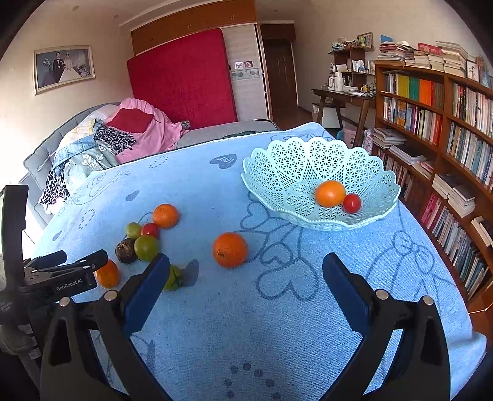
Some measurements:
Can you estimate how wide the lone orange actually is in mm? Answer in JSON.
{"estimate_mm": 37}
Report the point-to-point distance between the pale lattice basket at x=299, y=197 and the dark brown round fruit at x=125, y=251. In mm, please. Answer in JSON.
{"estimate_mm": 254}
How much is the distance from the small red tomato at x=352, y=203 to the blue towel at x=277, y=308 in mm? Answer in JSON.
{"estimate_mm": 158}
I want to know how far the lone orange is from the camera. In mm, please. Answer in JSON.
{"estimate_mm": 186}
